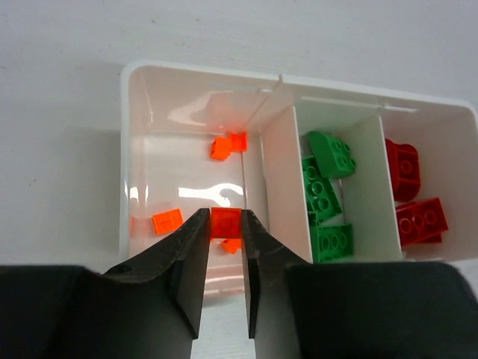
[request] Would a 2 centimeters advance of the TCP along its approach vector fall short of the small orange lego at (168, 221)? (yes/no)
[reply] Yes
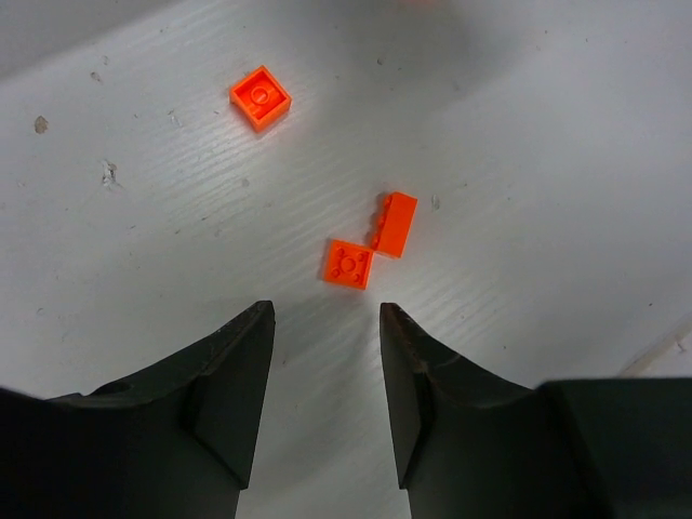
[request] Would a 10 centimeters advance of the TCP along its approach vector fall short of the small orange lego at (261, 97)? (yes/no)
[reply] No
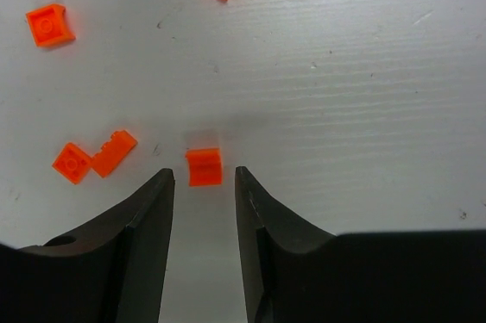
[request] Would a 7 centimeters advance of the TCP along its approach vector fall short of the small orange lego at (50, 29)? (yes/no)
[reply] No
